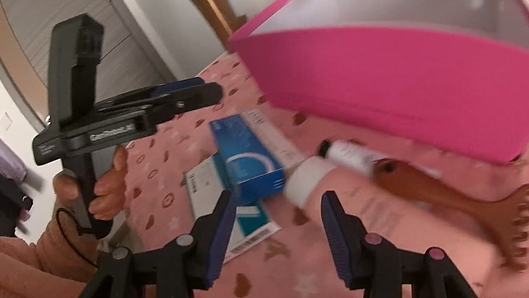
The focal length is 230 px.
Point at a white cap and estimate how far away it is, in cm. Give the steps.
Position in the image: (305, 178)
Endpoints: (290, 200), (324, 158)
Apparent size = √((324 - 290)² + (200 - 158)²) = 54 px
True size ≈ 4.1 cm
Depth = focal length × true size / apparent size = 230 × 4.1 / 54 = 17.5 cm
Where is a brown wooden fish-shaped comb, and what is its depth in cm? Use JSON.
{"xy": [393, 175], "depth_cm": 13.2}
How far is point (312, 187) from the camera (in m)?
0.15
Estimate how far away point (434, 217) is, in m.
0.11
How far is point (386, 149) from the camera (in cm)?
18.0
